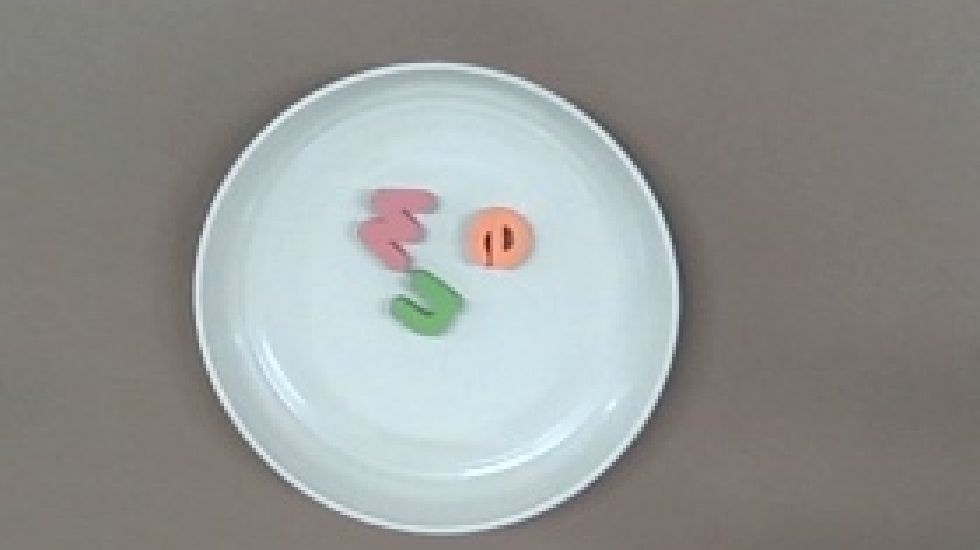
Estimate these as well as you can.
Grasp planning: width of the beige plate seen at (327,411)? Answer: 20.2 cm
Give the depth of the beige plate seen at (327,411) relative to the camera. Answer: 59.0 cm
